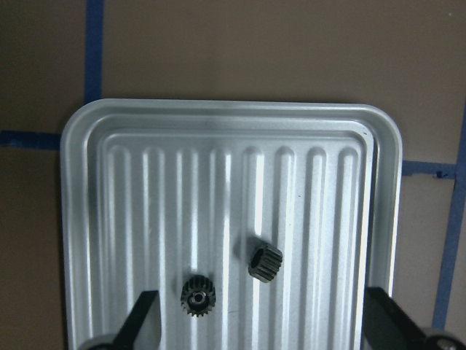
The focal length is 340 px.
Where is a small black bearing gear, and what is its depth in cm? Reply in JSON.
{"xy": [198, 294], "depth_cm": 21.2}
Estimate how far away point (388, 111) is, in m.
0.22
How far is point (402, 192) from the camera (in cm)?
22.8
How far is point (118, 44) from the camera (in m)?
0.20
